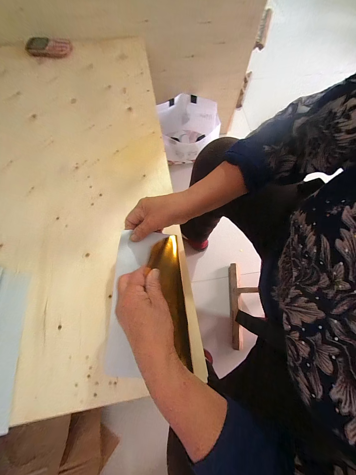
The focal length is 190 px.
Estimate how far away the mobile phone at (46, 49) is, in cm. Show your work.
Edges: (25, 45), (72, 49)
Actual size across the view ≈ 14.8 cm
Size in pixels = √((72 − 25)² + (49 − 45)²) = 47 px
Depth = focal length × actual size / size in pixels = 190 × 14.8 / 47 = 59.8 cm
